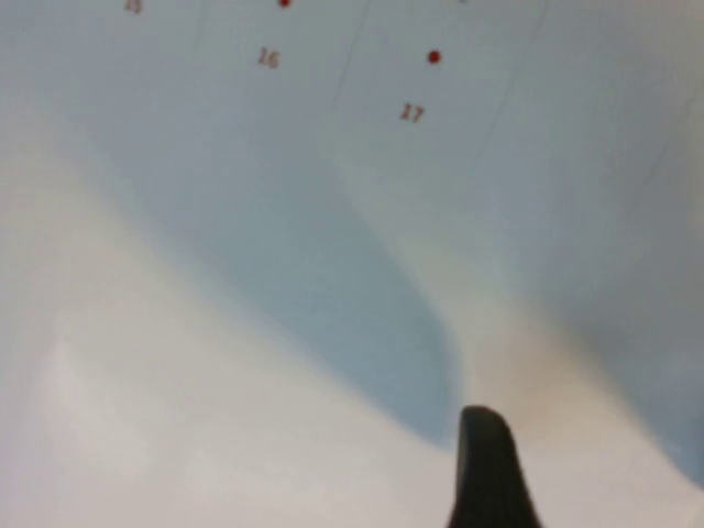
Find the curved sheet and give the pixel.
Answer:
(274, 330)

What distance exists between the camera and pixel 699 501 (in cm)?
12.2

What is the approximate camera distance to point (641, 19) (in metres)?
0.10

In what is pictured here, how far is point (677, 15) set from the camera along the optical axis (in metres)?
0.10

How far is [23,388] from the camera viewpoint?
167 millimetres
